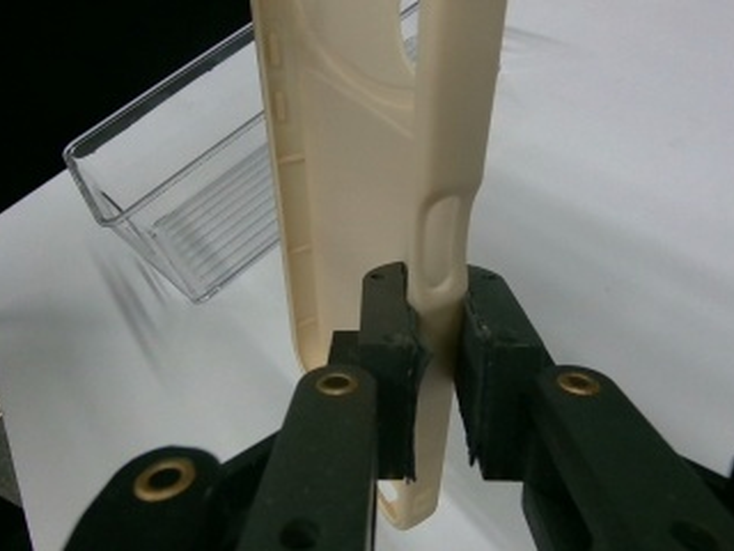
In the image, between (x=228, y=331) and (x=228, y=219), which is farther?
(x=228, y=219)

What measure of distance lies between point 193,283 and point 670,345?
9.73 inches

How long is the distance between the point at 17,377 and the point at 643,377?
333 mm

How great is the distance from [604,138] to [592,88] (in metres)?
0.05

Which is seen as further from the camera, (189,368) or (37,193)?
(37,193)

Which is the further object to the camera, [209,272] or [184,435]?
[209,272]

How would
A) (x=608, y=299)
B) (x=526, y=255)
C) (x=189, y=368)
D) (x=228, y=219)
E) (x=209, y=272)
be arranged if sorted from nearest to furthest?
(x=608, y=299), (x=526, y=255), (x=189, y=368), (x=209, y=272), (x=228, y=219)

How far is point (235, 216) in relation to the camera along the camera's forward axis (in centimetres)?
32.2

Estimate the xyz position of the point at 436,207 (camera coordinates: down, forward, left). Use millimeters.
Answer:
(-9, 68, -10)

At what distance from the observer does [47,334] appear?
31.5 centimetres

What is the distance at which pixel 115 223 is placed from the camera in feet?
0.79

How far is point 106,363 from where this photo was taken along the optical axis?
0.931ft

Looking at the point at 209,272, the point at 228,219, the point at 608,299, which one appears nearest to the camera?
the point at 608,299

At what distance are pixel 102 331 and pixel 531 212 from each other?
0.25 metres

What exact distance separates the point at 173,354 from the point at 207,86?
27.6 cm

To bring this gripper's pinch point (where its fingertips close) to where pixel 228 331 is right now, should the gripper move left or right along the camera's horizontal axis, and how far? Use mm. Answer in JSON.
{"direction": "left", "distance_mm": 87}

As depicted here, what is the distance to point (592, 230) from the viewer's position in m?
0.23

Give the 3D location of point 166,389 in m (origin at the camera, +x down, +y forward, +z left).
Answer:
(0.058, 0.259, 0.103)

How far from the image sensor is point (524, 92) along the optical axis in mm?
307

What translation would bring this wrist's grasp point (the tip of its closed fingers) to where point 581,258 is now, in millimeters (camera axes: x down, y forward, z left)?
(-14, 114, -85)

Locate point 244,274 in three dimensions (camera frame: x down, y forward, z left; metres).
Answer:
(-0.001, 0.291, 0.070)

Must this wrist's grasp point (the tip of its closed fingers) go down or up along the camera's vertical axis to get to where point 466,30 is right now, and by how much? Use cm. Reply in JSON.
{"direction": "up", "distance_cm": 3.4}

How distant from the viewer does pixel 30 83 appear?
1.920 ft

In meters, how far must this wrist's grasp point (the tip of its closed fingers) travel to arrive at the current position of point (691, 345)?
0.14

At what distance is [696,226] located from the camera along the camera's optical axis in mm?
215

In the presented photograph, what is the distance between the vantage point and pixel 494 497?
0.18 metres

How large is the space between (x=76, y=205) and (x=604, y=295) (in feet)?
1.25
